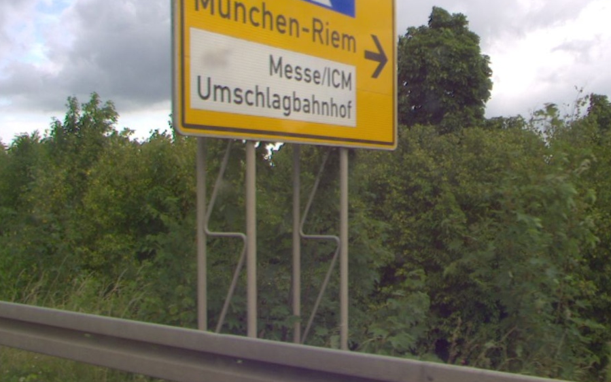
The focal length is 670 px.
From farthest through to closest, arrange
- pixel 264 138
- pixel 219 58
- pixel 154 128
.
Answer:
pixel 154 128
pixel 264 138
pixel 219 58

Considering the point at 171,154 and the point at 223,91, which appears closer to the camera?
the point at 223,91

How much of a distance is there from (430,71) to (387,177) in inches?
202

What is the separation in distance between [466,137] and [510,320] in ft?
16.6

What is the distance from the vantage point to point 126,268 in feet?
60.6

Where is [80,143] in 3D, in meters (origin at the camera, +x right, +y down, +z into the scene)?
(-7.47, -1.54, 23.42)

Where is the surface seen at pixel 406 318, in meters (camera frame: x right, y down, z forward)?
(2.11, 2.53, 13.66)

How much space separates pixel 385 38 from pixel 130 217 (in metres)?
15.1

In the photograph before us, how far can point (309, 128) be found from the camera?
4.95 m

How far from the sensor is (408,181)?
49.6ft

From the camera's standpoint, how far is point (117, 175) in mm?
19730

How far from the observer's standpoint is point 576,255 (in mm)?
5242

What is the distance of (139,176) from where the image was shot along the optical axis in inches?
747

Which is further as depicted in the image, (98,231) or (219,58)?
(98,231)

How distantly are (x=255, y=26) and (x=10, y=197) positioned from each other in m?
23.6

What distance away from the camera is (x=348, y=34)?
535cm

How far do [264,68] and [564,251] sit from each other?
289cm

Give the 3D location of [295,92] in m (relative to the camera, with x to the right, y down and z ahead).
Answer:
(-0.06, -0.69, 4.87)

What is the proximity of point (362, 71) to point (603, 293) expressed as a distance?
891 cm

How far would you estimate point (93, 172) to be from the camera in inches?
820

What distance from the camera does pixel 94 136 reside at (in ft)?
76.1

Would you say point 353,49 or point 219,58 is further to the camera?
point 353,49

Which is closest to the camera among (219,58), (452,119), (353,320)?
(219,58)
